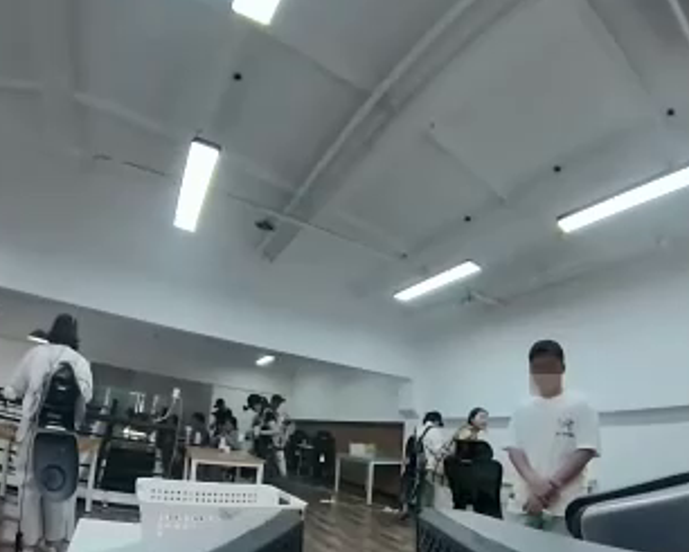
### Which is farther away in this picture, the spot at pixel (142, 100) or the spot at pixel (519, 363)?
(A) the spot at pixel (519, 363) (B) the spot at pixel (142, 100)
A

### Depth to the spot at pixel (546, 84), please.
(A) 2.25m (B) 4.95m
A

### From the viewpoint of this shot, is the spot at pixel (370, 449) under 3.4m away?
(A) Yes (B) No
B

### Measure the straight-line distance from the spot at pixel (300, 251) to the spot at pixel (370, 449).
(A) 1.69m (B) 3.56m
B

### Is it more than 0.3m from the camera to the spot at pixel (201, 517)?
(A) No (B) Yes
B

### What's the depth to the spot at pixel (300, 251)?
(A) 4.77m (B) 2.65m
A

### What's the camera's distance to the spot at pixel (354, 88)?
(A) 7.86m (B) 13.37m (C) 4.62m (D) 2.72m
D

